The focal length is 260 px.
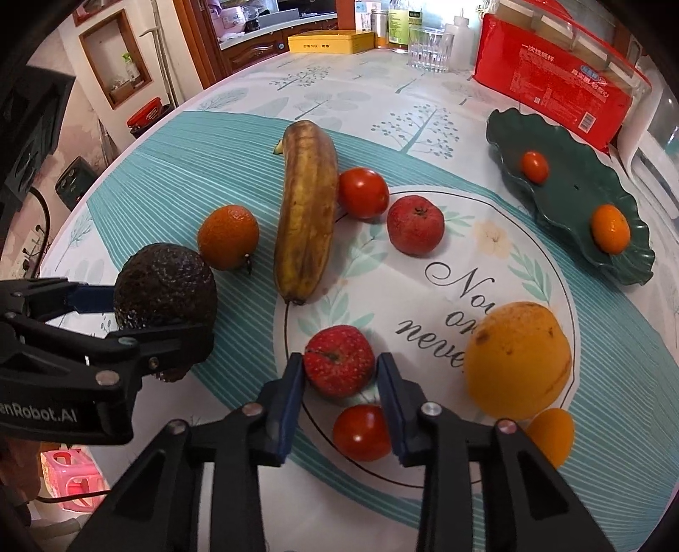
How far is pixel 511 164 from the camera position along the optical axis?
0.545 feet

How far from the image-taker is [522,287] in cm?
14.0

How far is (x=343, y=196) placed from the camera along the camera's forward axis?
0.152m

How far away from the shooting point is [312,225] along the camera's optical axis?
126 mm

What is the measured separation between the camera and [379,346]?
5.20 inches

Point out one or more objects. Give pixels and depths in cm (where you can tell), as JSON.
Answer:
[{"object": "banana", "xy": [306, 212], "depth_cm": 12.5}, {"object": "mandarin", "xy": [228, 237], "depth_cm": 13.1}, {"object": "small orange", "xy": [610, 228]}, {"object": "large yellow fruit", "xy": [518, 357], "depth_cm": 7.9}, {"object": "small tomato", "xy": [535, 167], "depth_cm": 15.9}, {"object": "red package", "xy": [552, 85]}]

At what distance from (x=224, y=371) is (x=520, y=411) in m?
0.148

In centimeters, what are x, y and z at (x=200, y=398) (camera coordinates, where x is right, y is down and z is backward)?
(-8.1, 6.1, -12.5)

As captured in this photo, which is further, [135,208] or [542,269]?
[135,208]

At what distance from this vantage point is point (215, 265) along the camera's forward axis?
13.9 cm

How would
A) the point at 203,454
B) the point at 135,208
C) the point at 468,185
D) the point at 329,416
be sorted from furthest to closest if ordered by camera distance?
the point at 135,208 > the point at 468,185 > the point at 329,416 > the point at 203,454

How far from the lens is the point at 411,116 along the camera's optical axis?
0.227 m

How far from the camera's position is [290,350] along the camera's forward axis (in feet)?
0.442

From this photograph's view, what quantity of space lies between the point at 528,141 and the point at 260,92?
365 mm

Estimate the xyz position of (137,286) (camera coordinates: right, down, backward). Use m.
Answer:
(-0.091, -0.002, -0.091)

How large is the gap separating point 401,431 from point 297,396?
44mm

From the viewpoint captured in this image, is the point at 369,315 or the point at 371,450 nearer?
the point at 371,450

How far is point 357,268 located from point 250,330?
0.072 metres
